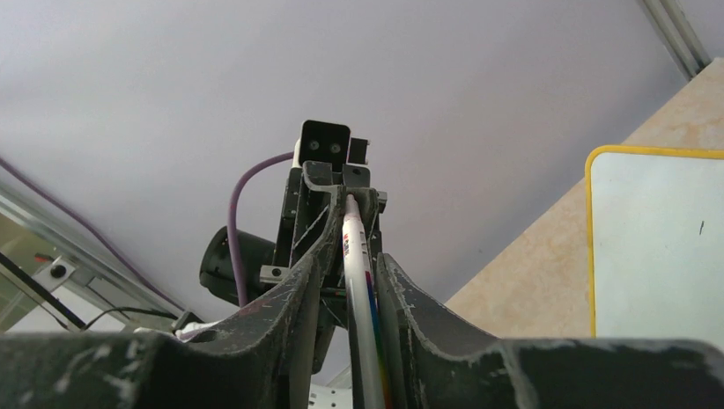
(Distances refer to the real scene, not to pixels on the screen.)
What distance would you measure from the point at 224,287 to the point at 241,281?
0.025 metres

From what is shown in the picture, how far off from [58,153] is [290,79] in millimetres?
423

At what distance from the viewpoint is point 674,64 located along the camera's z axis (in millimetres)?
703

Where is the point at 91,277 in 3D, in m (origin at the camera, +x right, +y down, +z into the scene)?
(-0.508, 0.137, 0.701)

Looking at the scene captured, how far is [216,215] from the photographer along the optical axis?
2.338 feet

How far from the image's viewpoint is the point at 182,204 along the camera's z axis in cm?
70.1

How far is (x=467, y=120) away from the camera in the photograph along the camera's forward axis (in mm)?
701

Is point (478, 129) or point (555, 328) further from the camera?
point (478, 129)

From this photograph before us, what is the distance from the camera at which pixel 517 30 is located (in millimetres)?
657

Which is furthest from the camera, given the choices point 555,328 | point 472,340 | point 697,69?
point 697,69

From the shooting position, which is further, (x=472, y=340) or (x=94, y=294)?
(x=94, y=294)

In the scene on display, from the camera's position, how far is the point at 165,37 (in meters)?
0.606

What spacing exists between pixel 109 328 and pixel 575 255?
2.789 feet

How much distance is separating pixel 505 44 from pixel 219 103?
504 mm

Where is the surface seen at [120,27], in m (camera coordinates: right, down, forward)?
(-0.383, -0.280, 0.595)

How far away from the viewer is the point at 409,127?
695mm

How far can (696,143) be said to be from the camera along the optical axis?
0.569 metres

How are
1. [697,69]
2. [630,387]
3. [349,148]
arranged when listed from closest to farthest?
[630,387]
[349,148]
[697,69]

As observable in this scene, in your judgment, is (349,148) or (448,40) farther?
(448,40)

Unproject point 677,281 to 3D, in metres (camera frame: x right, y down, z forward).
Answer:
(0.248, 0.061, 0.297)

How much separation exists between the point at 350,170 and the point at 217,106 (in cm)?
45.2

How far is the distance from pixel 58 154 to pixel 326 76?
1.589ft

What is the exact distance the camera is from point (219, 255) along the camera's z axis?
321 mm
